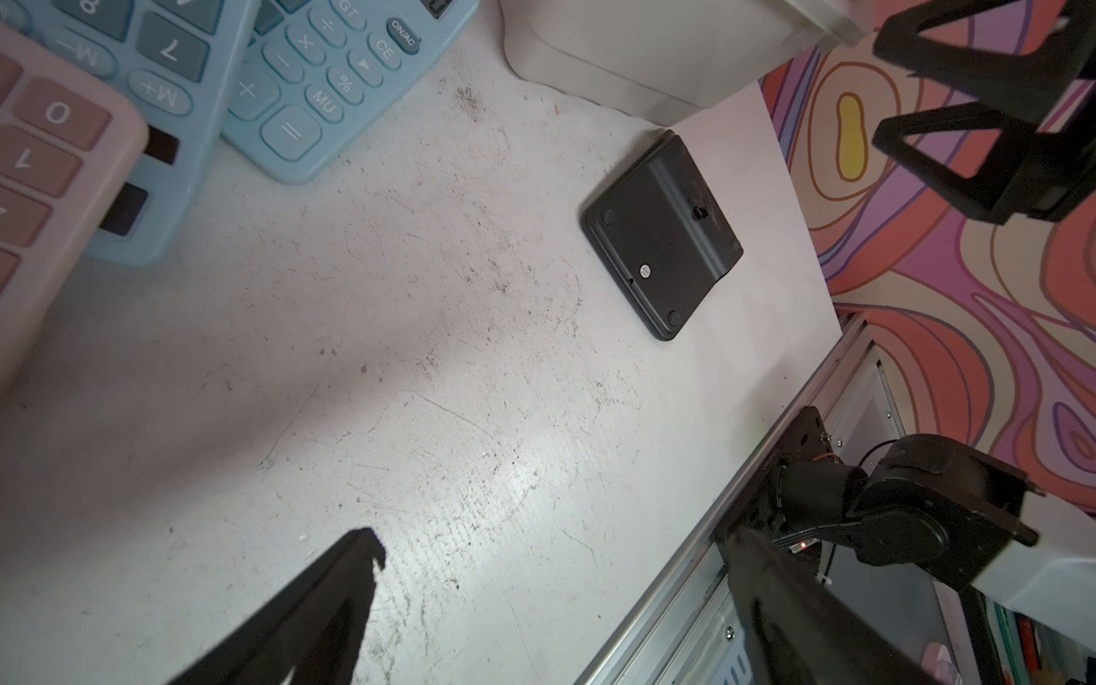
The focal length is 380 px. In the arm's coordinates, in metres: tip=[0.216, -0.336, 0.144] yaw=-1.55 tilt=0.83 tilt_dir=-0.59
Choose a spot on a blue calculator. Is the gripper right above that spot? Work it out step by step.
Blue calculator: pixel (337, 58)
Spot straight below the gripper: (418, 478)
Error right in the image ≈ -0.057 m
Error up in the image ≈ 0.192 m
Image right, in the arm's axes = (cos(yaw), sin(yaw)) = (cos(-1.55), sin(-1.55)) = (0.021, -1.000)
Image up, in the arm's axes = (-sin(yaw), cos(yaw)) = (1.000, 0.021)
Move = error right × image right + error up × image up = -0.057 × (0.021, -1.000) + 0.192 × (1.000, 0.021) = (0.191, 0.061) m
Goal = tip + move = (0.216, -0.336) + (0.191, 0.061) = (0.407, -0.275) m
Length of the move = √(0.191² + 0.061²) = 0.201 m
Lined up (within 0.02 m)? 0.201 ≥ 0.02, so no
